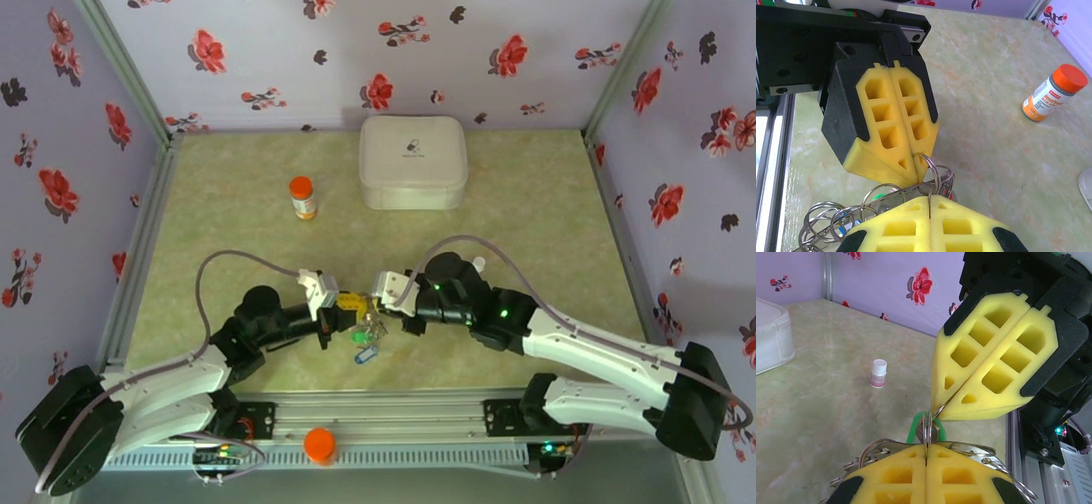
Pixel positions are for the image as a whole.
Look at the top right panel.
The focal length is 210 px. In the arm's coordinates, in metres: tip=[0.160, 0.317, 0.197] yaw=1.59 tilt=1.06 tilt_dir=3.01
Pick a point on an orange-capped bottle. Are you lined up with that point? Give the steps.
Orange-capped bottle: pixel (1052, 93)
Spot straight below the gripper: (889, 244)
Gap right in the image ≈ 0.254 m
Gap up in the image ≈ 0.222 m
Image right, in the arm's axes = (cos(yaw), sin(yaw)) = (cos(1.59), sin(1.59)) = (-0.019, 1.000)
Image up, in the arm's axes = (-sin(yaw), cos(yaw)) = (-1.000, -0.019)
Move = gap right × image right + gap up × image up = 0.254 × (-0.019, 1.000) + 0.222 × (-1.000, -0.019) = (-0.227, 0.250) m
Goal = tip + move = (0.160, 0.317) + (-0.227, 0.250) = (-0.067, 0.567) m
Distance to move = √((-0.227)² + 0.250²) = 0.338 m
Lined up (within 0.02 m)? 0.338 ≥ 0.02, so no
